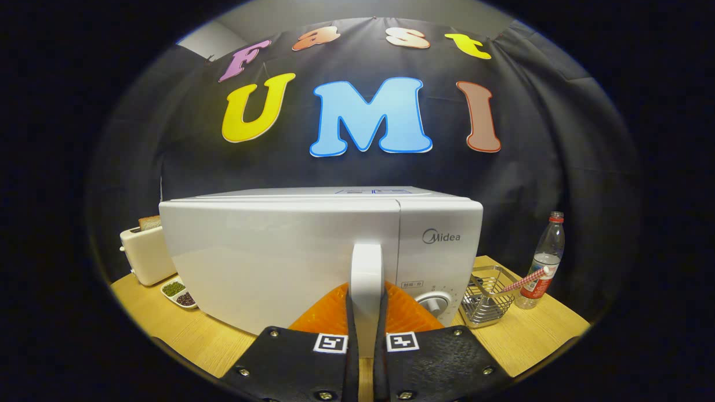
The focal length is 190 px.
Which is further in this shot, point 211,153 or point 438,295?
point 211,153

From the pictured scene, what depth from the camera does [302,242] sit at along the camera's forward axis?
133mm

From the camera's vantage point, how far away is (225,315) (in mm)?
152

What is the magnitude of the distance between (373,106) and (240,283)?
540mm

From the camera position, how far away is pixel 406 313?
0.289ft

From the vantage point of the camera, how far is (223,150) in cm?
53.3

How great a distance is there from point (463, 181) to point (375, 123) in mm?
305

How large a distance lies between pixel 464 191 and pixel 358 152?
321 millimetres

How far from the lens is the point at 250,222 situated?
0.136 metres

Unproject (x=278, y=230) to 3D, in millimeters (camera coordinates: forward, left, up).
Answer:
(134, 60, -24)

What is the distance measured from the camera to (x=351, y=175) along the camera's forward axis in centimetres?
49.8

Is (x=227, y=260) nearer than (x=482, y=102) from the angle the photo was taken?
Yes

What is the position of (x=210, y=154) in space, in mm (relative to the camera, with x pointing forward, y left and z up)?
(536, 557, 211)

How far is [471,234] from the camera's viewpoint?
0.125 m

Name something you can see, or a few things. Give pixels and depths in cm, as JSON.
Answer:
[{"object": "microwave", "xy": [315, 255], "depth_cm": 13.3}]

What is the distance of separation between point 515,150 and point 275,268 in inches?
28.02

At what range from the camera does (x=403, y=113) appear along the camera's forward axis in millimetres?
467

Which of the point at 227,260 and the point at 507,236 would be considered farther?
the point at 507,236
